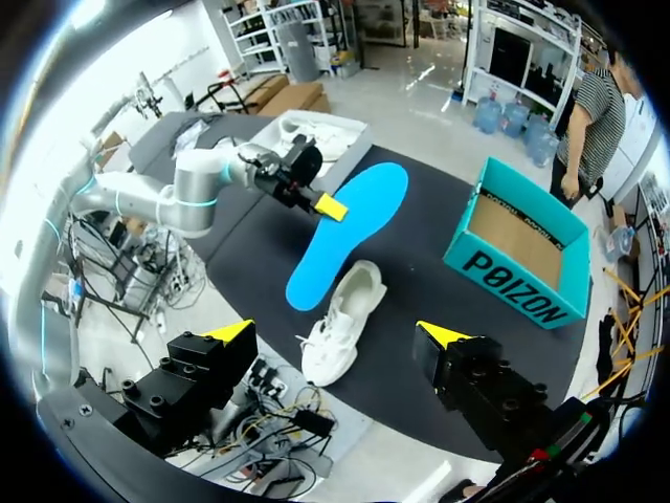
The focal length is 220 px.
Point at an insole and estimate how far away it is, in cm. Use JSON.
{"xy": [373, 194], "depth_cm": 30.8}
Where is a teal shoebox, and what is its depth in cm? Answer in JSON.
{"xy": [519, 243], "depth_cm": 48.8}
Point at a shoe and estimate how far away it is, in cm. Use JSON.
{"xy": [329, 348], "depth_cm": 39.8}
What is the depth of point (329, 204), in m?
0.308
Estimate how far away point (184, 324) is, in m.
1.350
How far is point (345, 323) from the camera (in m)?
0.367
